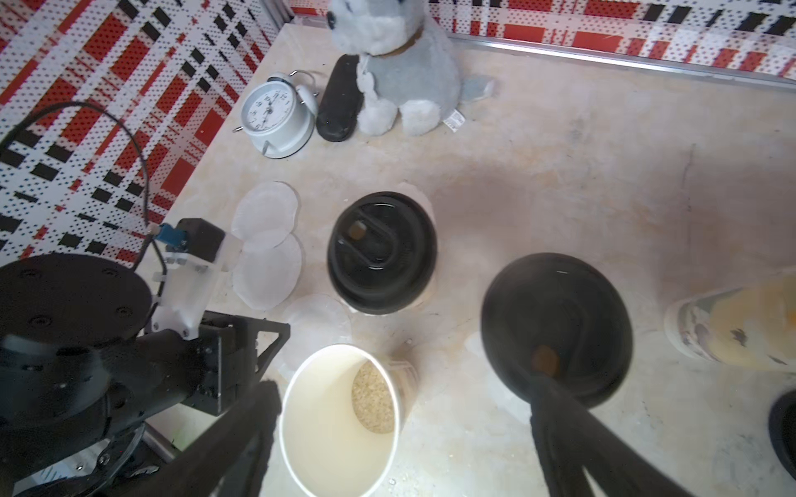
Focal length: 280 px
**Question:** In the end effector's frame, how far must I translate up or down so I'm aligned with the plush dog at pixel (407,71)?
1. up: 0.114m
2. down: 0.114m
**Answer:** 1. up: 0.114m

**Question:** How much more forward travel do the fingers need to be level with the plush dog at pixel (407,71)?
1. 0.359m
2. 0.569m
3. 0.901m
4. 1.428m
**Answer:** 1. 0.359m

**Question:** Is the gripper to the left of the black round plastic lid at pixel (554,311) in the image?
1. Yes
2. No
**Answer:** 1. Yes

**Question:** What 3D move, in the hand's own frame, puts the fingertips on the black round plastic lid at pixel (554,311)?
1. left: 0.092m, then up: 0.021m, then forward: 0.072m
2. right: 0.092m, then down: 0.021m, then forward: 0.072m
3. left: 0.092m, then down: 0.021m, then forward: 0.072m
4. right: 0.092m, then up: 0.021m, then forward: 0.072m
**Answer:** 2. right: 0.092m, then down: 0.021m, then forward: 0.072m

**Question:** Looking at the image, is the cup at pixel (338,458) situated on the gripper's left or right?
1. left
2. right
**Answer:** 1. left

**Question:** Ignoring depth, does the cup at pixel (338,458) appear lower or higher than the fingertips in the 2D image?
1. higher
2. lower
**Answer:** 2. lower

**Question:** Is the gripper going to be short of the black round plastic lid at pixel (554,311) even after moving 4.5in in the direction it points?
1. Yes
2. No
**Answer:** 2. No

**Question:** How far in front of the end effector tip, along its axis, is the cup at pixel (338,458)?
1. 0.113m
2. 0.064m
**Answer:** 2. 0.064m

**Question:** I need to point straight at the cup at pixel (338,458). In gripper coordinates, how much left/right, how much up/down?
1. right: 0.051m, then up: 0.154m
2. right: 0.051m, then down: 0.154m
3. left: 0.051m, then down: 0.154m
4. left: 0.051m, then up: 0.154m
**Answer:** 3. left: 0.051m, then down: 0.154m

